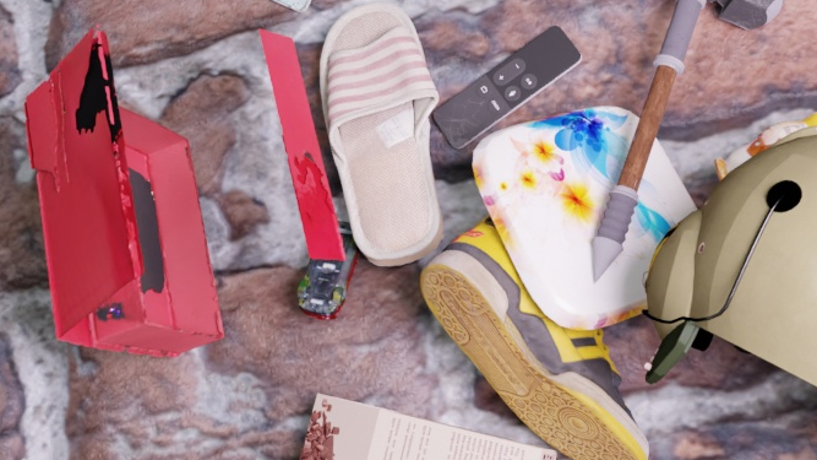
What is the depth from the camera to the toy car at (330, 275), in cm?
100.8
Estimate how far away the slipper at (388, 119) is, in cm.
102.8
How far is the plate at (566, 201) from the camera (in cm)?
93.0
